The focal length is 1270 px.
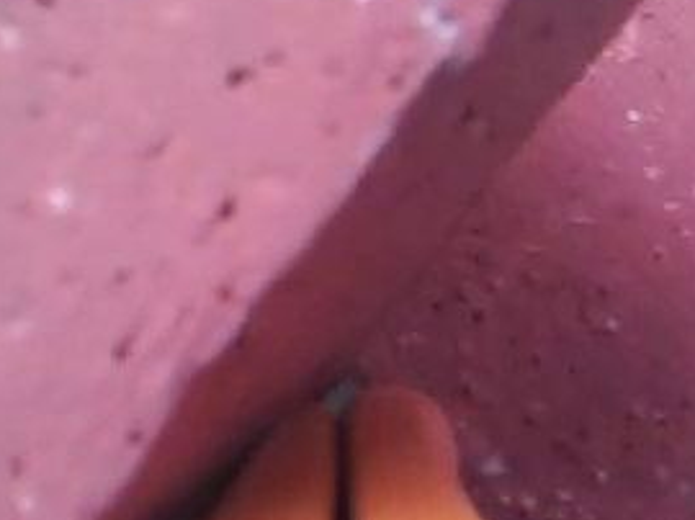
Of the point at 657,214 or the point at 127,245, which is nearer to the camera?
the point at 127,245

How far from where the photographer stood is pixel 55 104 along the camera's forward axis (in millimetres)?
89

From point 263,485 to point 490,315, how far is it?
8.4 cm

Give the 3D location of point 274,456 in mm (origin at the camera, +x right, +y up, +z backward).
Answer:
(-6, -15, -102)

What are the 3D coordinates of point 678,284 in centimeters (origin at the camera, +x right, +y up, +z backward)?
(4.6, -0.3, -17.8)

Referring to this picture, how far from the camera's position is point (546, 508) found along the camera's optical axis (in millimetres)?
175

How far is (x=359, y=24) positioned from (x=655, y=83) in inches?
4.14

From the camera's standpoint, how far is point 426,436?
10.6cm

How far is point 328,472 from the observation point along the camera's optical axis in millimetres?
100

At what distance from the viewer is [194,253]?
0.088m

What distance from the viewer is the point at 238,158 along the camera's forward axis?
8.7 centimetres

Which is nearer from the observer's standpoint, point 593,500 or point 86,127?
point 86,127

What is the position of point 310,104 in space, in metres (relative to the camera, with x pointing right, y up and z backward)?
(-0.003, 0.011, -0.086)

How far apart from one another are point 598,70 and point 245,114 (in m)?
0.104

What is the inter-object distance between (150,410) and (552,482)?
0.098 m

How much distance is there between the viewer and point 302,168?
86mm

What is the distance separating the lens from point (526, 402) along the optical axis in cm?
17.6

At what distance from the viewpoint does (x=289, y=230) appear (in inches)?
3.41
